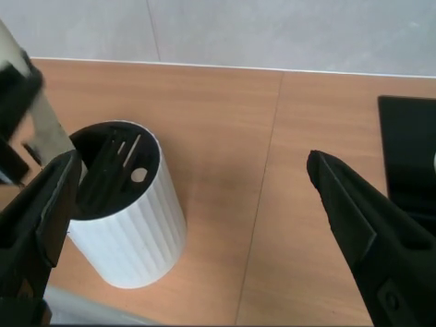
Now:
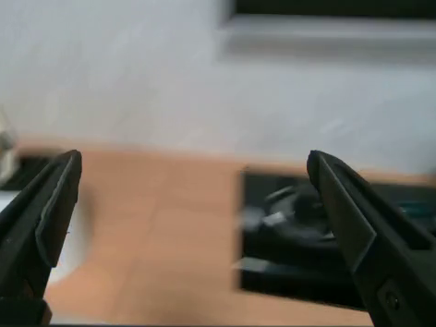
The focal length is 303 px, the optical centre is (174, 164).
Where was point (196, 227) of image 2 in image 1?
hidden
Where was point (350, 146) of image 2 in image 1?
out of view
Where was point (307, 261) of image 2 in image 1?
out of view
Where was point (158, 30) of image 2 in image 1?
out of view
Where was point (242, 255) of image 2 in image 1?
hidden
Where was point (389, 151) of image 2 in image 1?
out of view
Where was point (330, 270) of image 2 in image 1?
out of view
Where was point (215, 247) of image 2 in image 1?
hidden
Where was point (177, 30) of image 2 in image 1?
out of view
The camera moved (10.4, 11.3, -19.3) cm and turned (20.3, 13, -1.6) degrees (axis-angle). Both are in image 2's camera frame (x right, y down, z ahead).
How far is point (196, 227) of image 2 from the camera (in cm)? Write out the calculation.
Match in image 1: hidden, so can't triangulate
Depth by eye ≈ 66.4 cm
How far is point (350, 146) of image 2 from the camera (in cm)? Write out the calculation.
Match in image 1: out of view, so can't triangulate
Depth by eye ≈ 90.4 cm
